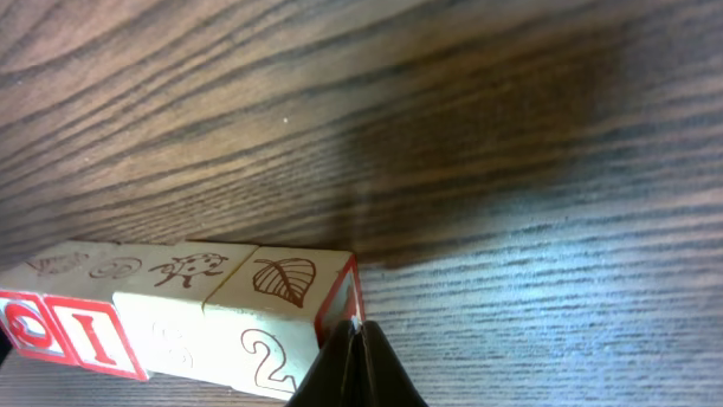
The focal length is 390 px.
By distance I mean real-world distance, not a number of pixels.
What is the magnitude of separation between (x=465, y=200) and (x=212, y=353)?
0.075 metres

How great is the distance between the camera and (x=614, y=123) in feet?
0.256

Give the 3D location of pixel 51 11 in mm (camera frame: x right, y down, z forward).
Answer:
(-88, -54, 106)

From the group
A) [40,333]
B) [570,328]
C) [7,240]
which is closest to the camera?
[570,328]

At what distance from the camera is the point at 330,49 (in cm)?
8.8

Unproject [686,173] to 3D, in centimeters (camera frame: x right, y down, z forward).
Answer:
(6.6, -0.6, 7.8)

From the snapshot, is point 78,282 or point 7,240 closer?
point 78,282

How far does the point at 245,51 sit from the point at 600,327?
11.3 centimetres

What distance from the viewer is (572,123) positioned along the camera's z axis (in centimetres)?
8.0

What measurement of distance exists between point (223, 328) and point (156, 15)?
0.081 metres

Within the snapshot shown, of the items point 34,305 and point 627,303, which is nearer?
point 627,303

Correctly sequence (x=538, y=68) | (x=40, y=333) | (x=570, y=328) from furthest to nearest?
1. (x=40, y=333)
2. (x=570, y=328)
3. (x=538, y=68)

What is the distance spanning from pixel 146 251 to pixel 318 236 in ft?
0.206

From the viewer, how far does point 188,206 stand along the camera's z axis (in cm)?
12.1

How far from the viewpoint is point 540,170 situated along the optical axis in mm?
86

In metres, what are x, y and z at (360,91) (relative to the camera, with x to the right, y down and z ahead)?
(0.000, -0.026, 0.090)

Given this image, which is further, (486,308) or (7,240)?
(7,240)

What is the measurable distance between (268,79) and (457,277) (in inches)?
2.80

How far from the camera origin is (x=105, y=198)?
0.131 meters

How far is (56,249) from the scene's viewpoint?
5.58 inches

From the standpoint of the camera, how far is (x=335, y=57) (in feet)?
0.290

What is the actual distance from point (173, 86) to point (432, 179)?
0.245 ft

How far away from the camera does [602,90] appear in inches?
3.00
